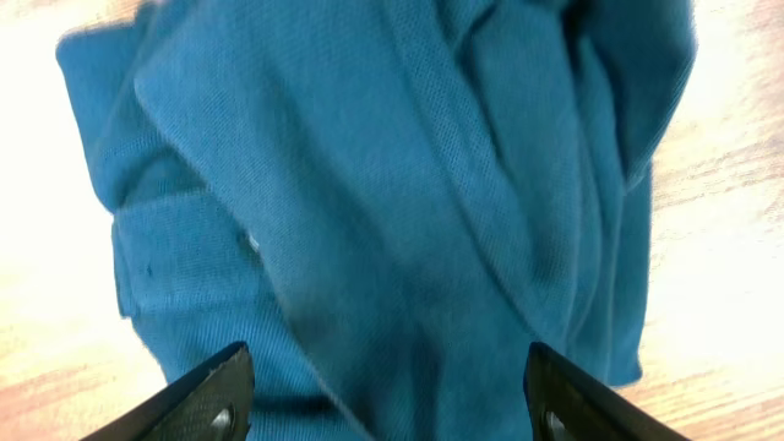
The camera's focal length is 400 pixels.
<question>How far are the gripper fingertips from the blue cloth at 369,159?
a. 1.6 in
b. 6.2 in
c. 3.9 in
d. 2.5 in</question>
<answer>d</answer>
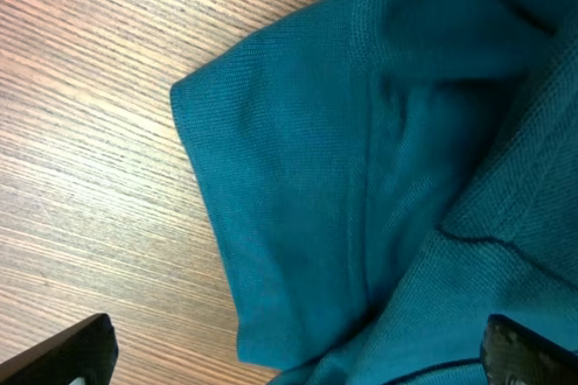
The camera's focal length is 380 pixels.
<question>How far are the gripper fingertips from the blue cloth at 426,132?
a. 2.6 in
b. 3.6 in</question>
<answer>b</answer>
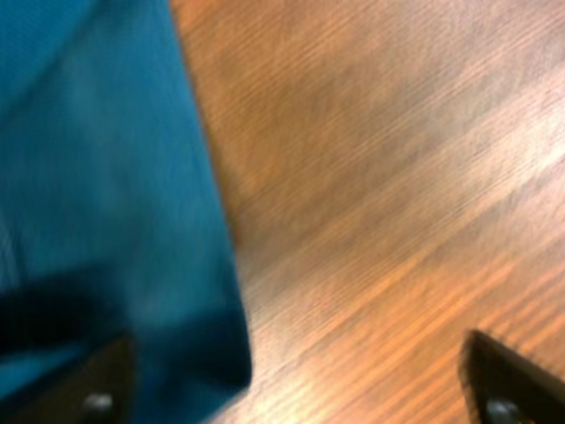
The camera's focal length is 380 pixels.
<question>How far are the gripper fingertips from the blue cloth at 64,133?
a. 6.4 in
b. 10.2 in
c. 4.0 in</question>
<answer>c</answer>
